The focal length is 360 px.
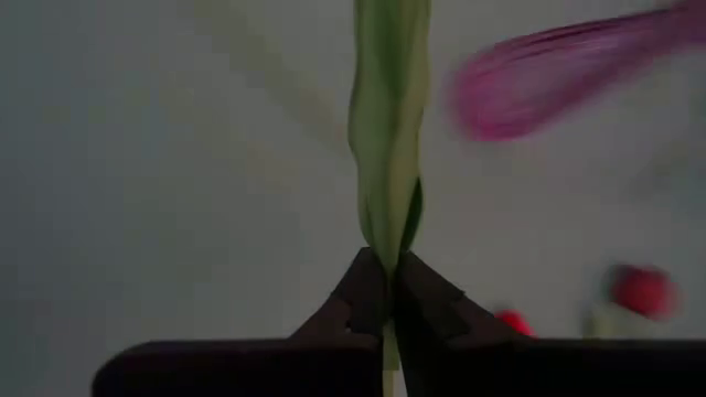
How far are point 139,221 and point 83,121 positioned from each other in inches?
2.28

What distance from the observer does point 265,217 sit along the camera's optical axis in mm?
219

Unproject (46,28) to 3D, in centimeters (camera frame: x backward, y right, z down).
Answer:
(-17.9, -15.6, -8.8)

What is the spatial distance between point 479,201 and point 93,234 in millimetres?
257

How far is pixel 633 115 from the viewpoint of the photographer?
374 millimetres

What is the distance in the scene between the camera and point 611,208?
35.2 cm

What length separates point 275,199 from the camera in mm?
222

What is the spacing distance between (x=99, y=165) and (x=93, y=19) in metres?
0.08

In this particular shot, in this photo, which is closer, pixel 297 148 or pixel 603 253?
pixel 297 148

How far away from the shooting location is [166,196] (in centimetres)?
19.7

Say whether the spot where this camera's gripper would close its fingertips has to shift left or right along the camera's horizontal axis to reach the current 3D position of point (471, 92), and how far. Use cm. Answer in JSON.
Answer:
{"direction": "right", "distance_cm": 7.0}

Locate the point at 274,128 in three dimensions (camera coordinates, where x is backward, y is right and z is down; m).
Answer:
(-0.223, -0.051, -0.046)

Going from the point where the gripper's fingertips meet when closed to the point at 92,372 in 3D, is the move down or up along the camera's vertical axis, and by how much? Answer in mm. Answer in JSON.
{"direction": "down", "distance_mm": 68}

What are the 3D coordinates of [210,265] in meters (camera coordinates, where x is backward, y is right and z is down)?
(-0.205, -0.083, 0.036)

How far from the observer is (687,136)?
41.1cm

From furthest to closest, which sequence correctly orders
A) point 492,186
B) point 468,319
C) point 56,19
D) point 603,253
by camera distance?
1. point 603,253
2. point 492,186
3. point 56,19
4. point 468,319

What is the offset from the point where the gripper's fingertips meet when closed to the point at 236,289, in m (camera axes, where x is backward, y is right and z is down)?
(-0.101, -0.080, 0.033)

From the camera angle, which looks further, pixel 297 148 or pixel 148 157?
pixel 297 148

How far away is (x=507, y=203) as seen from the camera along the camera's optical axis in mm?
298

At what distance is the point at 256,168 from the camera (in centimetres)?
21.8

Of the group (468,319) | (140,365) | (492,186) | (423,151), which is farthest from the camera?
(492,186)

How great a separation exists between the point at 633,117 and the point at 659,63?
8.4cm

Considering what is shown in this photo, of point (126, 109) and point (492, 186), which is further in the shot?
point (492, 186)

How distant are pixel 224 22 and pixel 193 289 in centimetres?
15.9

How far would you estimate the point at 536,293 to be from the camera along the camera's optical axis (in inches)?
12.07

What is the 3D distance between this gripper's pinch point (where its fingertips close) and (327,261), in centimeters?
12.9

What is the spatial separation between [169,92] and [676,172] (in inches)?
20.07
